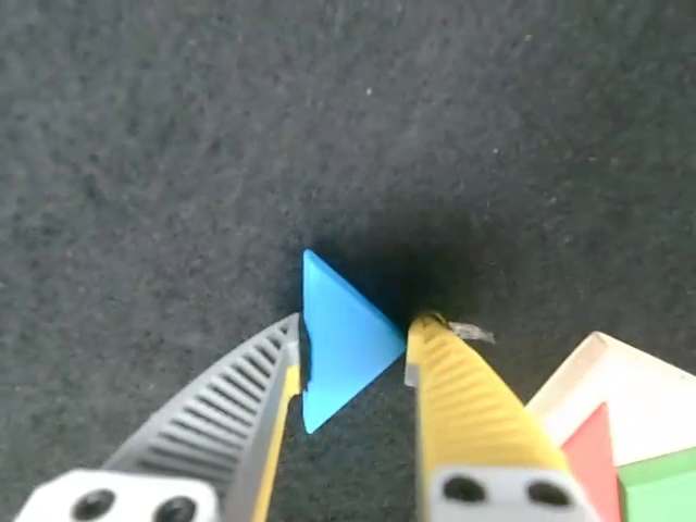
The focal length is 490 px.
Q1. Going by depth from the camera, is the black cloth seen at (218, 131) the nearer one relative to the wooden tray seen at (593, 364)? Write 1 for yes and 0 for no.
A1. 1

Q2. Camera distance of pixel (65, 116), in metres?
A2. 0.096 metres.

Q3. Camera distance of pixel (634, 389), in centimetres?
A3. 12.5 centimetres.

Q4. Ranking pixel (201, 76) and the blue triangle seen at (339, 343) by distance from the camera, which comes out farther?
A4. The blue triangle seen at (339, 343).

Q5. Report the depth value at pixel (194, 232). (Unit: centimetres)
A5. 10.7 centimetres.

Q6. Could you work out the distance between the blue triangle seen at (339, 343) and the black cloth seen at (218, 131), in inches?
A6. 2.1 inches.

